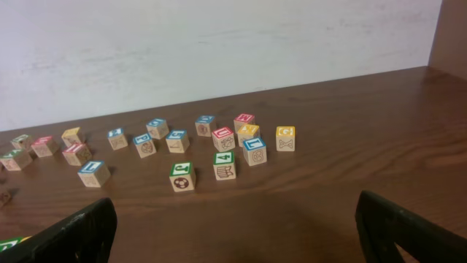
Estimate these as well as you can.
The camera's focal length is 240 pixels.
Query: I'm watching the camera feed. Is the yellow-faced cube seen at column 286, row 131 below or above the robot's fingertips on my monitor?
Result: above
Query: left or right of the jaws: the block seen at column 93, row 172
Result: left
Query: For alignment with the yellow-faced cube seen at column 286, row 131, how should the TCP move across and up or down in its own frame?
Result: right by 8.9 cm, down by 9.2 cm
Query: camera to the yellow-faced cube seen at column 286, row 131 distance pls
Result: 39.0 cm
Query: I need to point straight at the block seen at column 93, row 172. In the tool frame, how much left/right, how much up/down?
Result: left by 21.4 cm, down by 13.8 cm
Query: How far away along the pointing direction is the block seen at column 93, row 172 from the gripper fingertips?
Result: 22.9 cm
